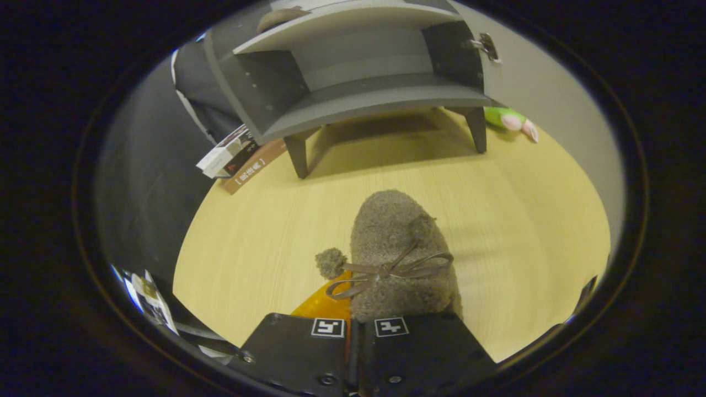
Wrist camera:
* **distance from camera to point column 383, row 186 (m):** 0.263
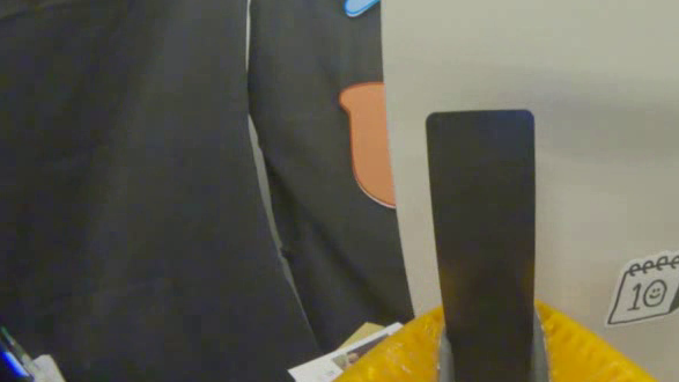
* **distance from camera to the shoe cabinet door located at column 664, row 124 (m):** 0.109
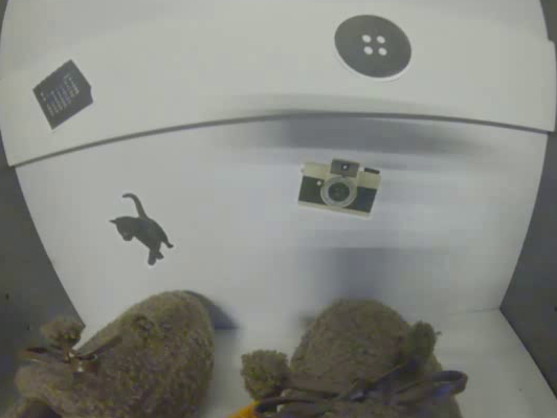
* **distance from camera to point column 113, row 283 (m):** 0.223
